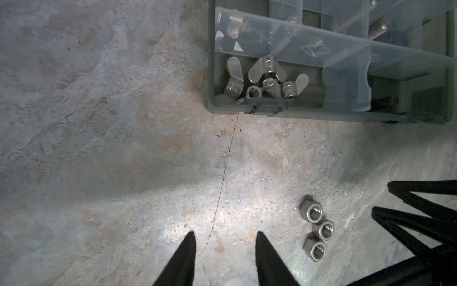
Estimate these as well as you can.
If a curtain were drawn across the photo starting from the left edge, would the silver nut at [315, 247] be hidden before the centre is? Format: JSON
Answer: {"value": "no"}
Should a stitched panorama frame go on the left or right edge to reveal more space on the side of the gripper opposite the gripped nut at [311, 211]? Format: JSON
Answer: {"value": "left"}
If the camera image were mistakenly flipped horizontally, would the gripped nut at [311, 211] appear to the left or right of the gripper? Format: JSON
Answer: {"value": "left"}
To keep the silver nut at [315, 247] in view, which half of the photo should you cover, the right or left? Format: JSON
Answer: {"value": "left"}
